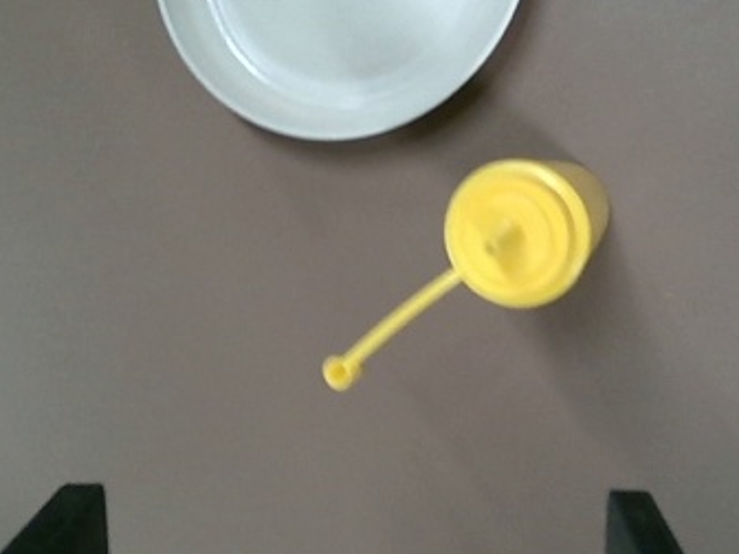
How far into the scene is point 643,502, counting from the camera?
13.9 cm
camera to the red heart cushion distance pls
This image doesn't seem to have a red heart cushion in it.
What's the distance between point 282,337 and point 581,291?
16.0 cm
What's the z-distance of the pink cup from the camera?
I don't see any pink cup in this image.
